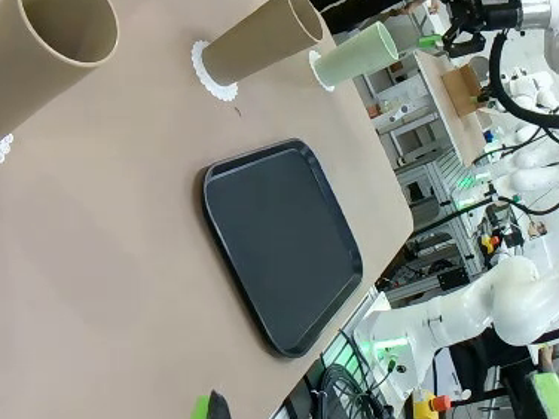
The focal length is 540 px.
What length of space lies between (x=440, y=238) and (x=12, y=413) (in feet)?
8.449

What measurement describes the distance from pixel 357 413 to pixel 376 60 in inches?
27.74

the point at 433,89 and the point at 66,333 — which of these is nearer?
the point at 66,333

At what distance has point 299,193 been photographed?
2.729 ft

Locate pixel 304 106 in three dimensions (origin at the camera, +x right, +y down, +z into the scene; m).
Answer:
(0.043, -0.189, 0.974)

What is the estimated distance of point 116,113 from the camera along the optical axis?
55.9 cm

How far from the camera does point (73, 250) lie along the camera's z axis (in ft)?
1.492

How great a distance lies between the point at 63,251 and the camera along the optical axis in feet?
1.458

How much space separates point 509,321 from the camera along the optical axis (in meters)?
0.991

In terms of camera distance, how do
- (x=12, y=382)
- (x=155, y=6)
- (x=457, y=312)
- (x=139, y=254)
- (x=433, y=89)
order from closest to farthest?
(x=12, y=382), (x=139, y=254), (x=155, y=6), (x=457, y=312), (x=433, y=89)

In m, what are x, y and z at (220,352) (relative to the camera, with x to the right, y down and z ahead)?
(-0.065, 0.152, 0.562)

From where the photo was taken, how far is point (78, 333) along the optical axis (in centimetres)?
42.6

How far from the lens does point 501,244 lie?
2701 mm

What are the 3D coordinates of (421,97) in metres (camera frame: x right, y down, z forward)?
(0.745, -0.604, 2.754)

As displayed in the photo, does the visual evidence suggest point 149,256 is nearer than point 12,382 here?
No

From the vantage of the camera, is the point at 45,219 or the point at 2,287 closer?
the point at 2,287

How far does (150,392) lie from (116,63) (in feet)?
1.184

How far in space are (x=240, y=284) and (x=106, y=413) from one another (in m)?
0.242

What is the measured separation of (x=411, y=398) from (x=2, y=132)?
1131 millimetres

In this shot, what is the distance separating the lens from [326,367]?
0.985m

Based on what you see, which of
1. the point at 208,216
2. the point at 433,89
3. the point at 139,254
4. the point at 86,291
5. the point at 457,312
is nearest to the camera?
the point at 86,291

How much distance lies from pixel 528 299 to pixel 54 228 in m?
0.877

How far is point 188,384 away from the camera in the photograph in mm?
506
